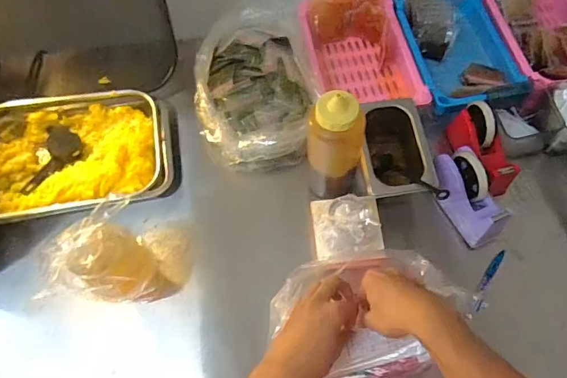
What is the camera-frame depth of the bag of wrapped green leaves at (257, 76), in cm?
78.7
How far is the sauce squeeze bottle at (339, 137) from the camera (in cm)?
67.0
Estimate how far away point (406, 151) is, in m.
0.69
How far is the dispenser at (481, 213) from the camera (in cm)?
72.3
